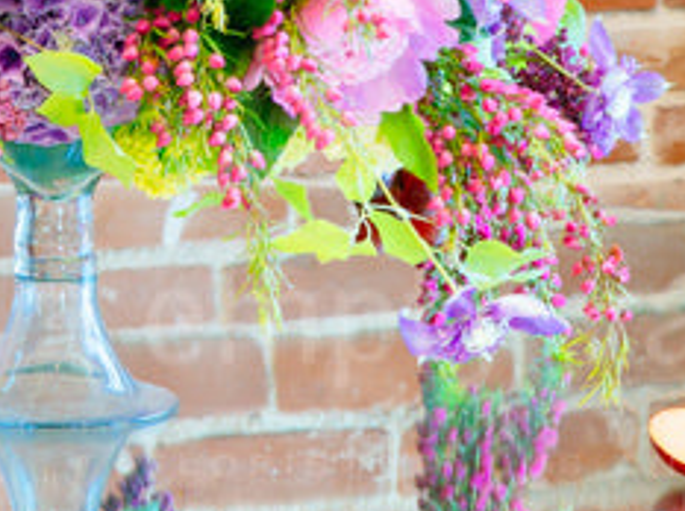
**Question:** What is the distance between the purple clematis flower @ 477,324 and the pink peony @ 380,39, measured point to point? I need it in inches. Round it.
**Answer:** 6 inches

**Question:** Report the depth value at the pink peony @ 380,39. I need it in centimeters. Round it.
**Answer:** 152 centimeters

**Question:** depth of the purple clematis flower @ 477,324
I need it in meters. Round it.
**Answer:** 1.56 meters

